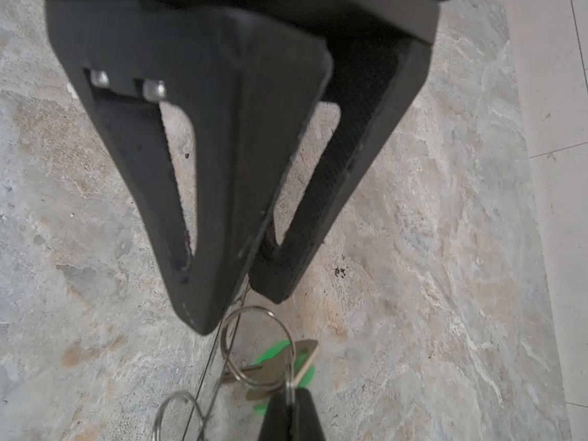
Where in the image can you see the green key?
(278, 350)

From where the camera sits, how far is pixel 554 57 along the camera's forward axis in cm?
53.5

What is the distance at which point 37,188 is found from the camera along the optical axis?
180mm

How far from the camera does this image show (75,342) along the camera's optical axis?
181 mm

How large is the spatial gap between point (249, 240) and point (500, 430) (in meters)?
0.439

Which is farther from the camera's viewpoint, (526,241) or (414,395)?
(526,241)

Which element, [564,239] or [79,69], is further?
[564,239]

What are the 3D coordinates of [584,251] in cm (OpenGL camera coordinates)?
(40.0, -4.0, -49.8)

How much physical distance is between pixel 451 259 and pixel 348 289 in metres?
0.153

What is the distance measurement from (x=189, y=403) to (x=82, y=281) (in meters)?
0.092

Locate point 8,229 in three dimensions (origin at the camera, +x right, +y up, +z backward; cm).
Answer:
(-14.5, -0.4, -17.1)

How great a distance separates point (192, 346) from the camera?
21.5cm

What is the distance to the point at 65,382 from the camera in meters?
0.177

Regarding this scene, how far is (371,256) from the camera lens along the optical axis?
0.314 metres

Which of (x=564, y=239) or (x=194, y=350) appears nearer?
(x=194, y=350)

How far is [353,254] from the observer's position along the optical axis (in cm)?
30.1

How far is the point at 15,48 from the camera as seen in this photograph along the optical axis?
7.19 inches

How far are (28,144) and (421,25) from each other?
0.653ft
